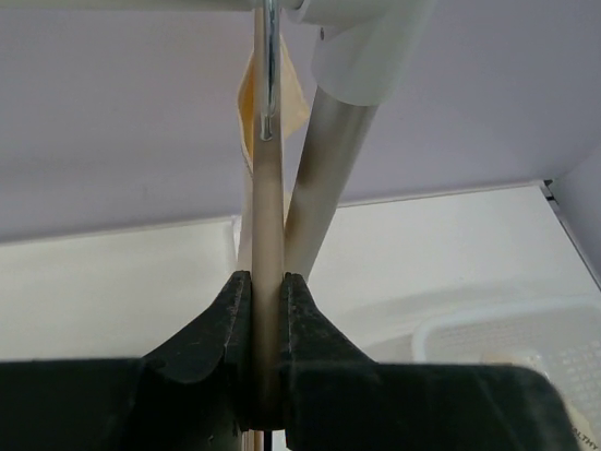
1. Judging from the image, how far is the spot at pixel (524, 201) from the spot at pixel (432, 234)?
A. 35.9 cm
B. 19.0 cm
B. 19.0 cm
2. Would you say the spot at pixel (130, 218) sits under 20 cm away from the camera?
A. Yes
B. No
B. No
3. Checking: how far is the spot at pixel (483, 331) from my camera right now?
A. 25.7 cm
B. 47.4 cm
B. 47.4 cm
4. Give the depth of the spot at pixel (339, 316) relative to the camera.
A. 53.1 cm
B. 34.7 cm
A. 53.1 cm
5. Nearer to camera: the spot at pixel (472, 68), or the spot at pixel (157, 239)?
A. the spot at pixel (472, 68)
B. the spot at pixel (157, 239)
A. the spot at pixel (472, 68)
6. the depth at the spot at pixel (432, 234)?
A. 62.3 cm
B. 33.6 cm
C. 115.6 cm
A. 62.3 cm
